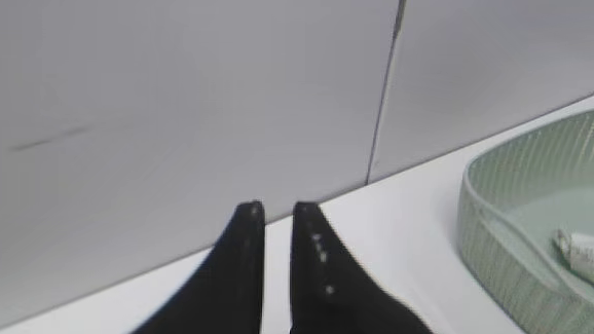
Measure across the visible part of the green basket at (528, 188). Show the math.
Real size ≈ 15.3 cm
Opposite edges: (525, 134), (525, 331)
Size in the image = 331 - 134 = 197 px
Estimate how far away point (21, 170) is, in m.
0.30
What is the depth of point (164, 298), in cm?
40.1
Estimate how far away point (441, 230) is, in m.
0.45
